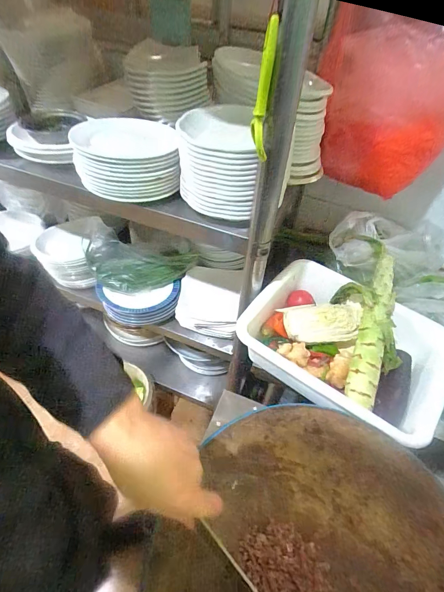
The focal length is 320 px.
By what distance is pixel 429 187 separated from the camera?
833 millimetres

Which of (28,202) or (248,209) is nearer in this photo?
(248,209)

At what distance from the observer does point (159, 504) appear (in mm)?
303

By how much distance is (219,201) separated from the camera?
618 mm

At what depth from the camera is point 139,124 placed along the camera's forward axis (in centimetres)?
69.1

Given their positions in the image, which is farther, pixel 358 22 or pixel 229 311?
pixel 229 311

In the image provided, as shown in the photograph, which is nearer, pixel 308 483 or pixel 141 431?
pixel 141 431

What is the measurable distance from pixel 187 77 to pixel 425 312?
709 millimetres

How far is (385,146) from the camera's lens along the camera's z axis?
65.9 cm

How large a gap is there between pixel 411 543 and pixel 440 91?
0.770 m

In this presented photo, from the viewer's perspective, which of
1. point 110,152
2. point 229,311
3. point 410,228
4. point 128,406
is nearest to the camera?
point 128,406

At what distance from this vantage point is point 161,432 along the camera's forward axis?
0.331 meters

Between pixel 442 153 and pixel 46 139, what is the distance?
2.919 feet

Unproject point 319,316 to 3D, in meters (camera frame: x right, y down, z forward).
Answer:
(0.210, 0.044, 0.696)

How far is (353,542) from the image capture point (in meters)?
0.399

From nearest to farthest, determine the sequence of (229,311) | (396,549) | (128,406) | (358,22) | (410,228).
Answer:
(128,406) < (396,549) < (358,22) < (410,228) < (229,311)

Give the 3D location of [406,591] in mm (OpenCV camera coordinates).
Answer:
(213, 342, 371)

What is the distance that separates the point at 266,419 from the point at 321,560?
17.4 cm

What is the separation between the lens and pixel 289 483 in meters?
0.441

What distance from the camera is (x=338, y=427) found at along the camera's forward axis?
49.0cm

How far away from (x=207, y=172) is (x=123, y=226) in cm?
48.4

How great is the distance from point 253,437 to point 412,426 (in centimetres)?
30.6

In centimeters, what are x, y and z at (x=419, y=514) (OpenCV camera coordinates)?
(26.0, 28.8, 42.3)
